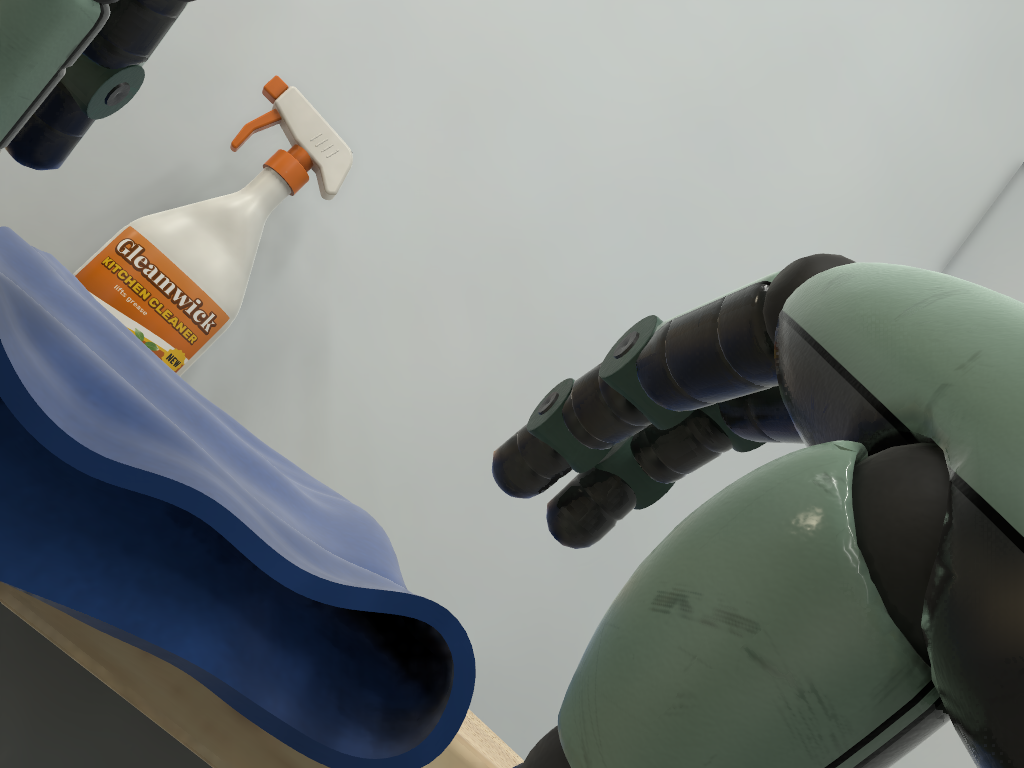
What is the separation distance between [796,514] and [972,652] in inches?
0.65

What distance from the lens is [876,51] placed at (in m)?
1.108

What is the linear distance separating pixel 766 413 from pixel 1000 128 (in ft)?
3.935

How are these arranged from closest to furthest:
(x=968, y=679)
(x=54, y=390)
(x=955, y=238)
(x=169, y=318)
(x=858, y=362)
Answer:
(x=968, y=679)
(x=858, y=362)
(x=54, y=390)
(x=169, y=318)
(x=955, y=238)

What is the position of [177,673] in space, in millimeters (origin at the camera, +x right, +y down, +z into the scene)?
(-70, 60, 203)

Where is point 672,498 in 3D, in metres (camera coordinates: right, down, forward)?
(0.165, 0.118, 1.001)

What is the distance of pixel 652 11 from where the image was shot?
101.0 centimetres

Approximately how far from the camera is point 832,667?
0.239 feet

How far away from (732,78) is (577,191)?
226 mm

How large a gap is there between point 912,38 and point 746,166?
11.10 inches

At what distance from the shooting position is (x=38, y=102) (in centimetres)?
12.3

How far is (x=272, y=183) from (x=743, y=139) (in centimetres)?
52.9

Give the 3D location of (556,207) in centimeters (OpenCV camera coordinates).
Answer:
(4.4, -17.5, 96.6)

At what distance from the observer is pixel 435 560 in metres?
0.913

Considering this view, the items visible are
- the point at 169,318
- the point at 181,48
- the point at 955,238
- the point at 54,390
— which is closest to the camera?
the point at 54,390

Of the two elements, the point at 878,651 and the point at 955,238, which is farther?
the point at 955,238

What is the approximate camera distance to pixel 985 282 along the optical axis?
1.043 meters

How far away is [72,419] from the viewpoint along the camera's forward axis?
0.580ft

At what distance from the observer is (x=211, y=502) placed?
0.591ft

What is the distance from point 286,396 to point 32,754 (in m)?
0.637

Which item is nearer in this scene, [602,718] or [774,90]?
[602,718]

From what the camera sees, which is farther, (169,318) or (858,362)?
(169,318)

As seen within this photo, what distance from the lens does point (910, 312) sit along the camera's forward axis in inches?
3.60
